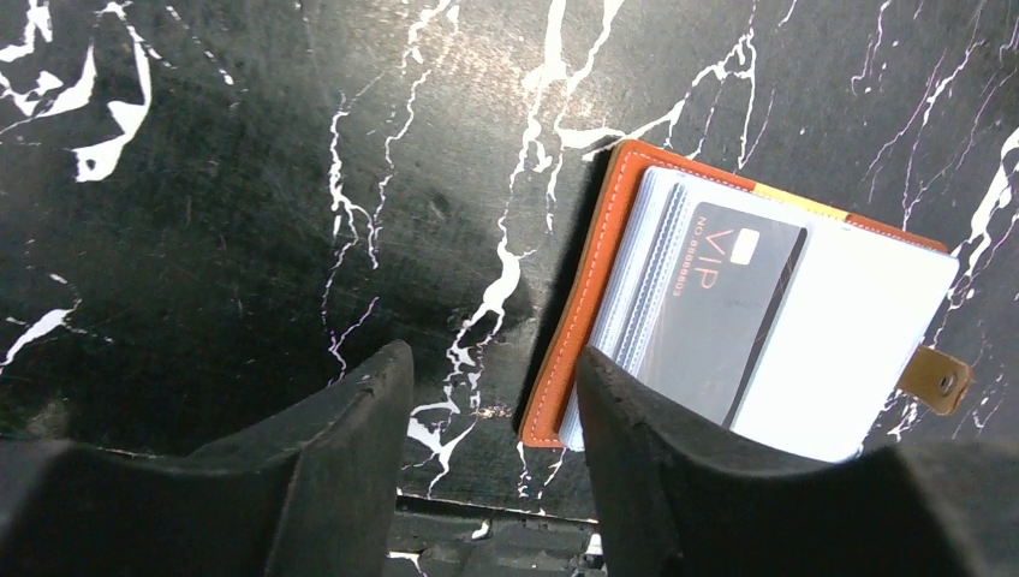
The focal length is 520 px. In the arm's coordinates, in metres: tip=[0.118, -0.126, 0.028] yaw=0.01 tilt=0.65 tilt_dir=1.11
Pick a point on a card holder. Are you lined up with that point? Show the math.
Card holder: at (585, 301)
Spot straight below the gripper: (476, 336)
Offset right in the image ≈ 0.033 m
Offset up in the image ≈ 0.011 m
Image right, in the arm's axes = (cos(yaw), sin(yaw)) = (cos(0.01), sin(0.01)) = (1.000, 0.010)
Image up, in the arm's axes = (-sin(yaw), cos(yaw)) = (-0.010, 1.000)
Move = offset right × image right + offset up × image up = 0.033 × (1.000, 0.010) + 0.011 × (-0.010, 1.000) = (0.033, 0.011) m
New position = tip + move = (0.118, -0.126) + (0.033, 0.011) = (0.151, -0.115) m
Length of the move = √(0.033² + 0.011²) = 0.035 m
Lined up (within 0.02 m)? 0.035 ≥ 0.02, so no
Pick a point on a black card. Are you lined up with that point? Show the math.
Black card: at (715, 317)
Spot straight below the gripper: (476, 336)
Offset right in the image ≈ 0.076 m
Offset up in the image ≈ 0.003 m
Image right, in the arm's axes = (cos(yaw), sin(yaw)) = (cos(0.01), sin(0.01)) = (1.000, 0.010)
Image up, in the arm's axes = (-sin(yaw), cos(yaw)) = (-0.010, 1.000)
Move = offset right × image right + offset up × image up = 0.076 × (1.000, 0.010) + 0.003 × (-0.010, 1.000) = (0.076, 0.004) m
New position = tip + move = (0.118, -0.126) + (0.076, 0.004) = (0.194, -0.122) m
Length of the move = √(0.076² + 0.004²) = 0.076 m
Lined up (within 0.02 m)? 0.076 ≥ 0.02, so no
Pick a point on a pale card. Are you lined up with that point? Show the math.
Pale card: at (859, 349)
Spot straight below the gripper: (476, 336)
Offset right in the image ≈ 0.147 m
Offset up in the image ≈ -0.017 m
Image right, in the arm's axes = (cos(yaw), sin(yaw)) = (cos(0.01), sin(0.01)) = (1.000, 0.010)
Image up, in the arm's axes = (-sin(yaw), cos(yaw)) = (-0.010, 1.000)
Move = offset right × image right + offset up × image up = 0.147 × (1.000, 0.010) + (-0.017) × (-0.010, 1.000) = (0.147, -0.016) m
New position = tip + move = (0.118, -0.126) + (0.147, -0.016) = (0.265, -0.142) m
Length of the move = √(0.147² + (-0.016)²) = 0.148 m
Lined up (within 0.02 m)? 0.148 ≥ 0.02, so no
